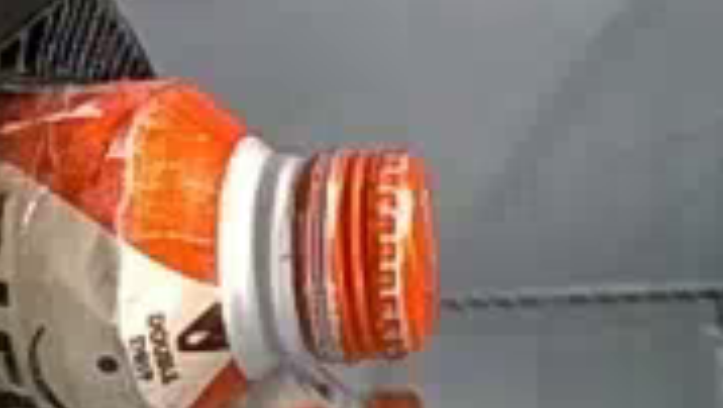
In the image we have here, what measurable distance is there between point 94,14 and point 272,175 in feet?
0.163

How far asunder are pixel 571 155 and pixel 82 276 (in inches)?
10.71

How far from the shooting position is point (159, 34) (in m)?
0.336

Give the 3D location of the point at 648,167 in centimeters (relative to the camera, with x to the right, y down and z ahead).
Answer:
(12.7, -1.6, 38.0)

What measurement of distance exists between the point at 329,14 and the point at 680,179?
0.579 ft

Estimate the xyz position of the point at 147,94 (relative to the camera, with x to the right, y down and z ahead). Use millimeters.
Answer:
(-37, -19, 157)

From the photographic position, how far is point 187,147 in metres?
0.154

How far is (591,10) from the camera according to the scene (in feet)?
1.013

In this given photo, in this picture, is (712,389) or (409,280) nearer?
(409,280)

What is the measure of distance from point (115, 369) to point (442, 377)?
37.4 centimetres

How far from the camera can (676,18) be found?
0.309m

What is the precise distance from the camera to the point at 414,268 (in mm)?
156

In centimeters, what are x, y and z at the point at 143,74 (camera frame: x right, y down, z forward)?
(-4.5, -2.7, 19.1)

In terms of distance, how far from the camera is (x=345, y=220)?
15.3 centimetres

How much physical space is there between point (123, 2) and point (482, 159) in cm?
15.9

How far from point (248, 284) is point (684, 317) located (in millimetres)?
383

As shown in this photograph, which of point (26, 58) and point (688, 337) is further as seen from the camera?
point (688, 337)

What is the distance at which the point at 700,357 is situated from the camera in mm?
478

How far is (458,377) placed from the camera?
0.501 m

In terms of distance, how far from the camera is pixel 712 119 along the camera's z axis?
13.78 inches

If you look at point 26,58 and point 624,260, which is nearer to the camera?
point 26,58
